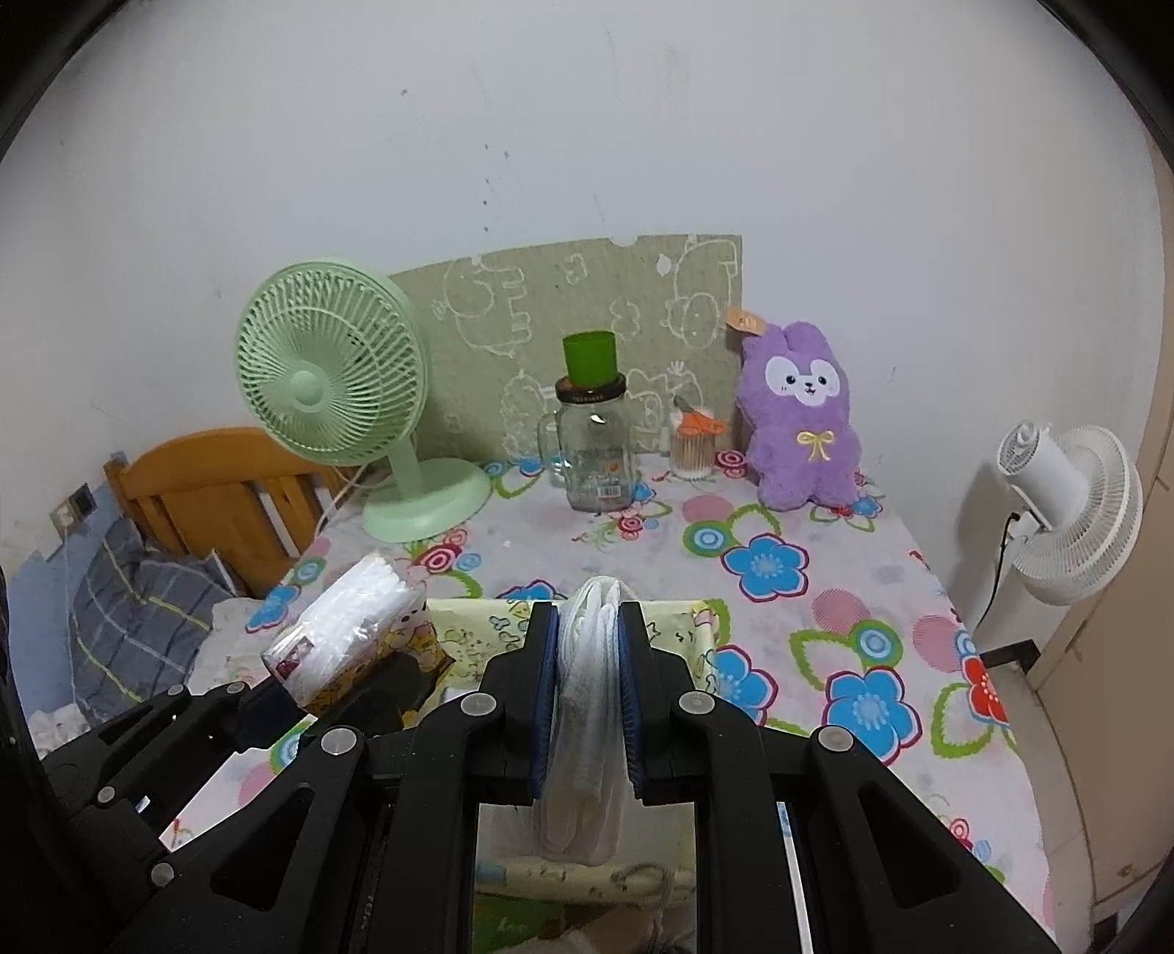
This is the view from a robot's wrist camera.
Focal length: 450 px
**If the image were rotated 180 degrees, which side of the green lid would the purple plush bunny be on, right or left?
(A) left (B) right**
(A) left

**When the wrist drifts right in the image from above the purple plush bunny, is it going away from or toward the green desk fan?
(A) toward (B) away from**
(B) away from

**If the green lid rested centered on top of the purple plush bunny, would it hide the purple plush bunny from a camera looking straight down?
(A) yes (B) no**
(B) no

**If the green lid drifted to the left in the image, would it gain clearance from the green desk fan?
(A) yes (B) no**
(B) no

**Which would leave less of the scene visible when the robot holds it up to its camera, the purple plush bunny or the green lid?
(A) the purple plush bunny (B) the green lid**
(A) the purple plush bunny

